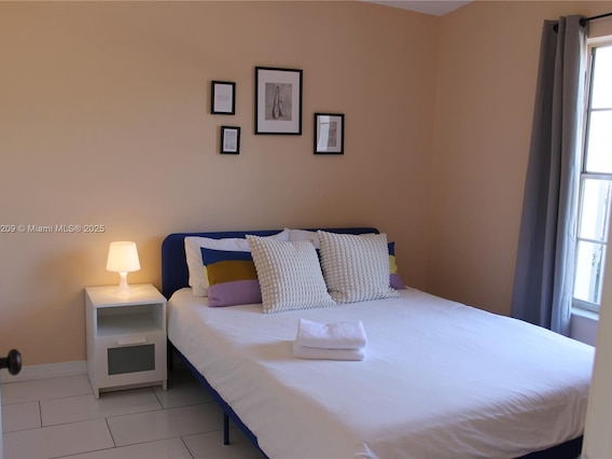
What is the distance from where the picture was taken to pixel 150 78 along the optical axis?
12.6ft

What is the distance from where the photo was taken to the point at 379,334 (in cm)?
302

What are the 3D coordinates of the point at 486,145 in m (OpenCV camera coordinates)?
(1.29, -0.60, 4.24)

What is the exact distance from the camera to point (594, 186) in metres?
3.59

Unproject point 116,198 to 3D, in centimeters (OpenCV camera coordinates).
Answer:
(-122, -20, 383)

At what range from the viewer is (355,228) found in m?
4.48

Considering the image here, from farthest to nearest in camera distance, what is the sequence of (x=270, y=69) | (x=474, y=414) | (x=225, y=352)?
(x=270, y=69)
(x=225, y=352)
(x=474, y=414)

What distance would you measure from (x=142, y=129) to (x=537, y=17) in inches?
104

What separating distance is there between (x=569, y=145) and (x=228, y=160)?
217 cm

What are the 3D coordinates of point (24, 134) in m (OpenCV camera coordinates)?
(-1.69, -0.57, 3.57)

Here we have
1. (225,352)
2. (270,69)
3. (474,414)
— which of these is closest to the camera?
(474,414)

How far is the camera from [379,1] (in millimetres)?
4382

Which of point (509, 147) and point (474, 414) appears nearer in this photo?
point (474, 414)

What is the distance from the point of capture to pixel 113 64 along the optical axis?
3728 millimetres

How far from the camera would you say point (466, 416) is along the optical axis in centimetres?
212

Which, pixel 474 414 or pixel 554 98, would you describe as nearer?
pixel 474 414

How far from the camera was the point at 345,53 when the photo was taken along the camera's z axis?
14.4 feet

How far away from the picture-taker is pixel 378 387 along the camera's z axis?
2.31 meters

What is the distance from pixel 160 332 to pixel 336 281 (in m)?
1.12

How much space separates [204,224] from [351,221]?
1.16m

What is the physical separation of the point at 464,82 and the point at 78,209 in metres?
2.88

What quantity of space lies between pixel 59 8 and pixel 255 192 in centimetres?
167

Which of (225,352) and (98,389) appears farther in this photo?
(98,389)
